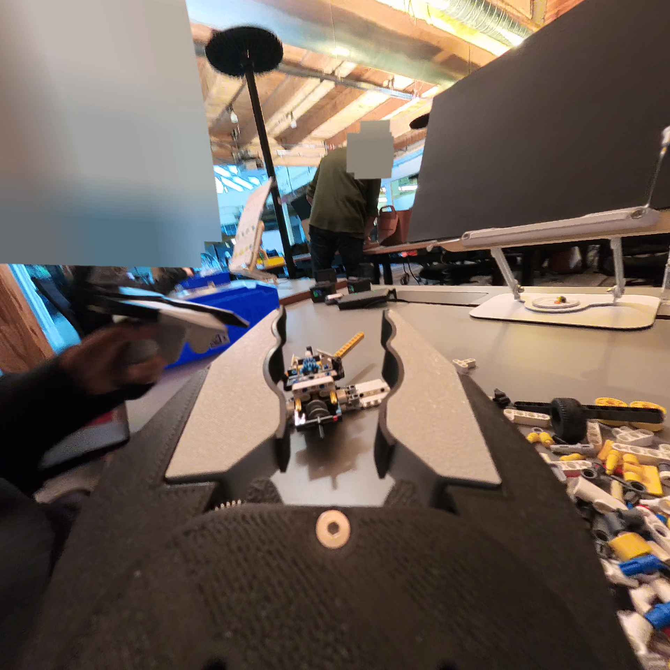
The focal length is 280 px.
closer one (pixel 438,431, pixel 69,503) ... Pixel 438,431
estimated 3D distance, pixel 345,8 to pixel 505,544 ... 397 centimeters
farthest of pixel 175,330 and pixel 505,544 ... Pixel 175,330
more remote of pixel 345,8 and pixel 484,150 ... Pixel 345,8
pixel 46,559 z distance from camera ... 20 centimeters
